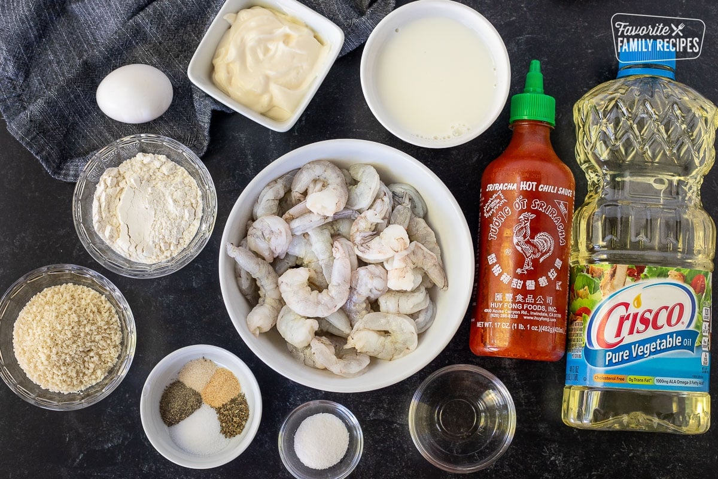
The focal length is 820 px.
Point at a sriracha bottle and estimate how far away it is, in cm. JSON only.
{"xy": [525, 238], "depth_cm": 59.3}
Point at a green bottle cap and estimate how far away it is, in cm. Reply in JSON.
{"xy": [534, 99], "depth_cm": 60.0}
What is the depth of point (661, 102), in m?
0.640
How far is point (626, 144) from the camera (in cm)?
64.4
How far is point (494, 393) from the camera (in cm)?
65.1
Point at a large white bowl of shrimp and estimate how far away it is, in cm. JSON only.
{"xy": [346, 266], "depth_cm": 57.8}
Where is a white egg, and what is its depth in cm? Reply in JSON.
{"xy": [134, 93], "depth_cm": 61.9}
